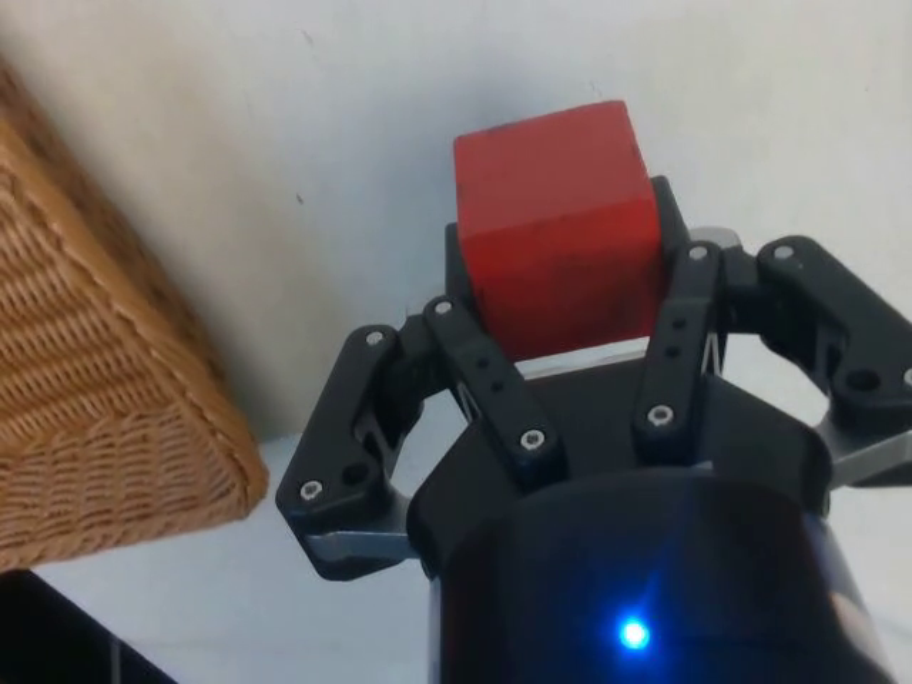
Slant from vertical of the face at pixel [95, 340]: 88 degrees
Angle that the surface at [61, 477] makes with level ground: 71 degrees
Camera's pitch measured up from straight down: 44 degrees
